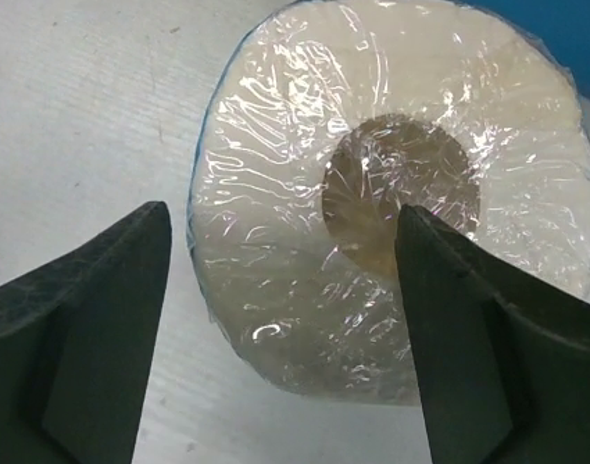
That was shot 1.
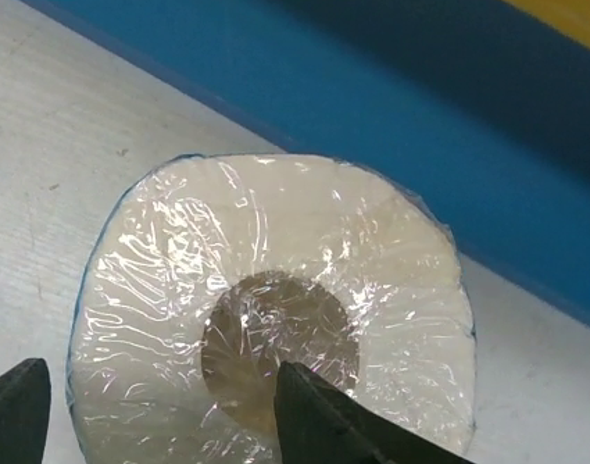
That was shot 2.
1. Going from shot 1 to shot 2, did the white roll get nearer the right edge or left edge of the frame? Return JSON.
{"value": "left edge"}
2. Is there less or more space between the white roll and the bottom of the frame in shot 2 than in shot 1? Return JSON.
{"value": "less"}
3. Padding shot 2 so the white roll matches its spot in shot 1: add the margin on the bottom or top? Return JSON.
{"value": "bottom"}
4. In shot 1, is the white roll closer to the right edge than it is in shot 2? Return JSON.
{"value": "yes"}
